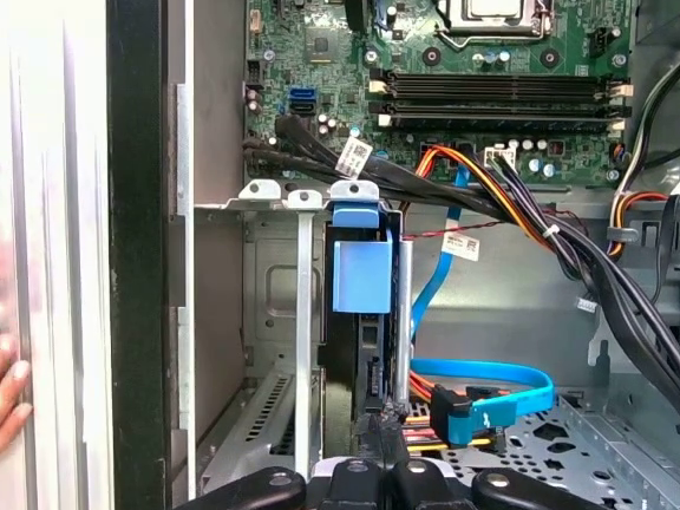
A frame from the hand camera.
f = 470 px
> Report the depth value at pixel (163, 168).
Judging by eye, pixel (163, 168) is 155 mm from the camera.
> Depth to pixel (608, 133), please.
From the lens, pixel (608, 133) is about 294 mm away.
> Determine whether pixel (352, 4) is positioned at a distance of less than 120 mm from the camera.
No.
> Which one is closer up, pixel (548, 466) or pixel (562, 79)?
For pixel (548, 466) versus pixel (562, 79), closer to the camera is pixel (548, 466).
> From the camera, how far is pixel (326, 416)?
The estimated depth of pixel (326, 416) from the camera is 179 mm.
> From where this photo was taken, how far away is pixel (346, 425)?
The estimated depth of pixel (346, 425) from the camera is 179 mm.
